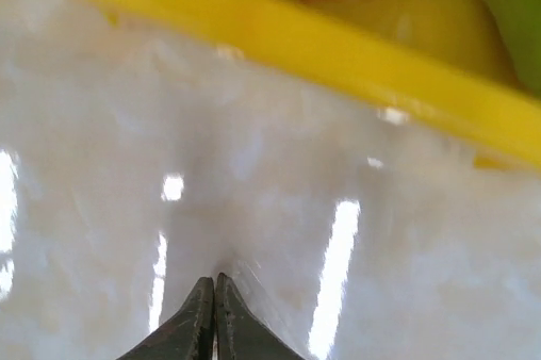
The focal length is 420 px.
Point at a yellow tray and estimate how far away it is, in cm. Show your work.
Position in the image: (280, 33)
Endpoints: (295, 73), (319, 12)
Span in the image = sqrt((319 - 295)^2 + (73 - 12)^2) = 66 px
Actual span ≈ 1.2 cm
Distance = focal length * actual span / span in the image = 420 * 1.2 / 66 = 7.6 cm
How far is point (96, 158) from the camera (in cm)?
14.7
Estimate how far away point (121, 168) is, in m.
0.147
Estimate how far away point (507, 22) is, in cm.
12.2
